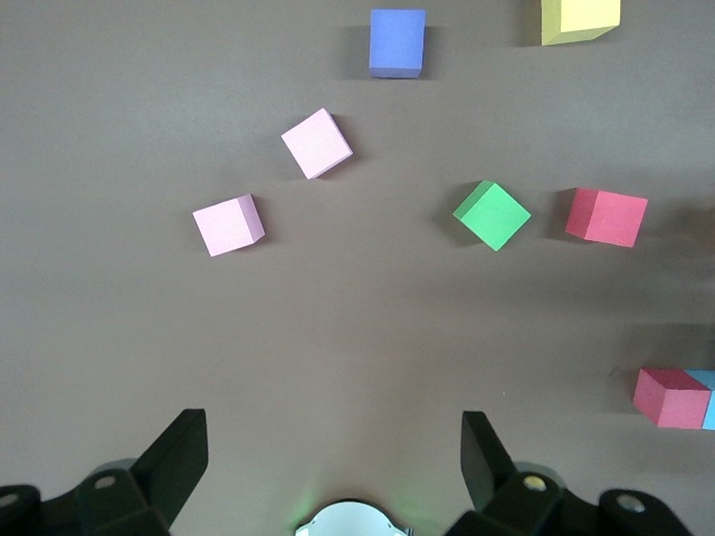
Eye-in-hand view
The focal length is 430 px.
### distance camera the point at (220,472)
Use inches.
28.0

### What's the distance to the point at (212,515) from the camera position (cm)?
73.4

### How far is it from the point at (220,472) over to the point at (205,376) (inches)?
6.9

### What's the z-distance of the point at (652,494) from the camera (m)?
0.689

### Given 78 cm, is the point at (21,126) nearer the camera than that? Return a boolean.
True

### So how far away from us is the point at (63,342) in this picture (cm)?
66.0

